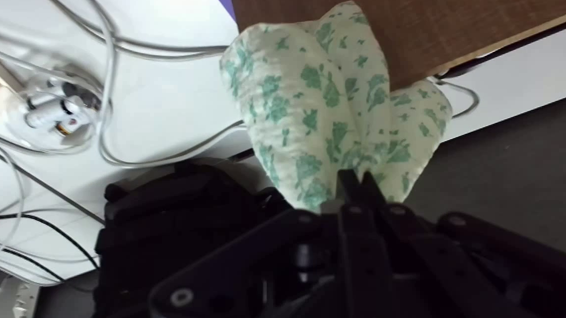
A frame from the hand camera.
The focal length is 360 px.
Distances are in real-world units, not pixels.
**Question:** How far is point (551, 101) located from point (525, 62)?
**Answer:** about 127 mm

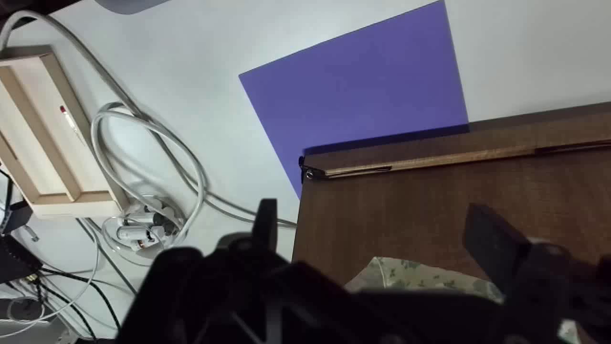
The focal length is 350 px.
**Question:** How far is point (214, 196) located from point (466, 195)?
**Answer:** about 394 mm

